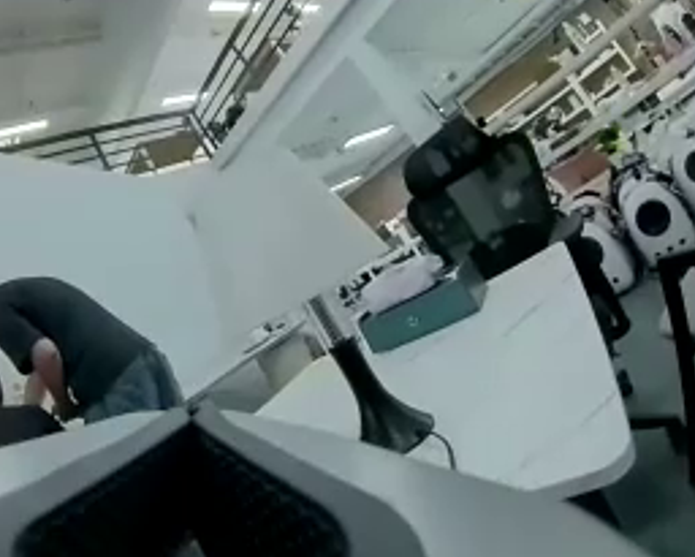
### Which is the closer of the two, pixel <240, 150> or pixel <28, 210>?
A. pixel <28, 210> B. pixel <240, 150>
A. pixel <28, 210>

### Which is the closer of the two, pixel <517, 427> or pixel <221, 33>?
A. pixel <517, 427> B. pixel <221, 33>
A. pixel <517, 427>

### Which is the closer of the two, pixel <465, 379> or pixel <560, 270>?
A. pixel <465, 379> B. pixel <560, 270>
A. pixel <465, 379>

